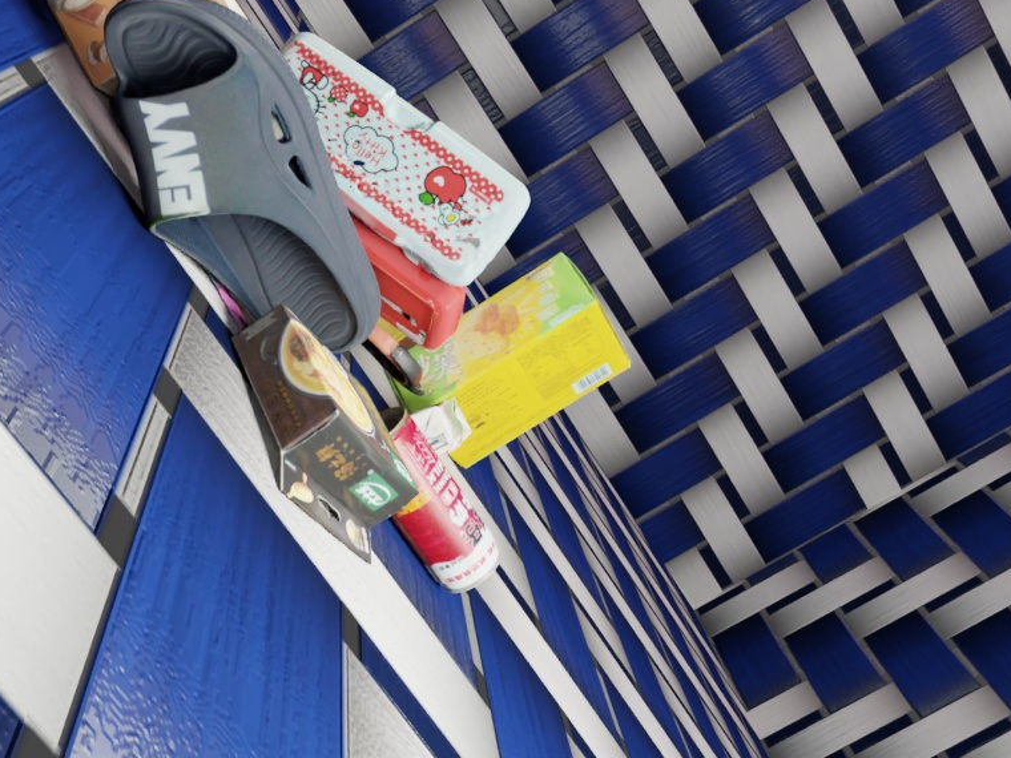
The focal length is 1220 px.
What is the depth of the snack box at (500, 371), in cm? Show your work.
Opposite edges: (408, 410), (595, 292)
True size: about 22.0 cm
Size in the image = sqrt((595 - 408)^2 + (410 - 292)^2) = 221 px
Depth = focal length * true size / size in the image = 1220 * 22.0 / 221 = 121.4 cm
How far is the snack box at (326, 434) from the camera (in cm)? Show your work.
Opposite edges: (233, 338), (370, 558)
True size: about 16.1 cm
Size in the image = sqrt((370 - 233)^2 + (558 - 338)^2) = 259 px
Depth = focal length * true size / size in the image = 1220 * 16.1 / 259 = 75.8 cm
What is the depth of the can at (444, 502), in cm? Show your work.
Opposite edges: (382, 414), (487, 578)
True size: about 13.9 cm
Size in the image = sqrt((487 - 382)^2 + (578 - 414)^2) = 195 px
Depth = focal length * true size / size in the image = 1220 * 13.9 / 195 = 87.0 cm
